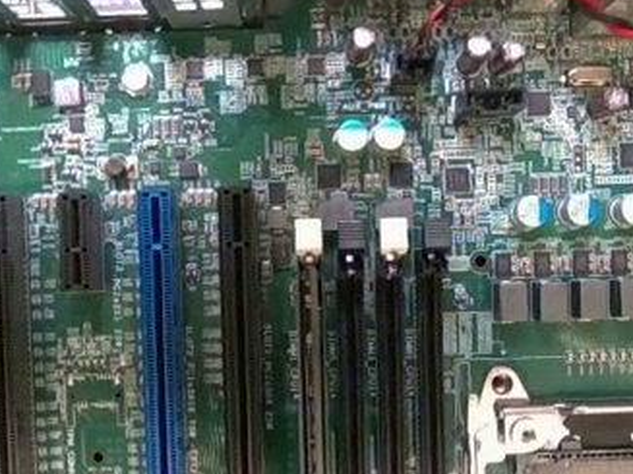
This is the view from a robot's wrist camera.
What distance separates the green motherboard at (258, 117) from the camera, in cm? 20.3 cm
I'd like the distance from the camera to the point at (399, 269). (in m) 0.195 m
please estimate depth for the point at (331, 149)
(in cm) 20.3 cm
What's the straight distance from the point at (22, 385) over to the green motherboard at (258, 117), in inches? 3.7 in
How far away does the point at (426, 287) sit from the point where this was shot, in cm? 19.6 cm
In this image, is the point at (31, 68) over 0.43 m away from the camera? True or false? false
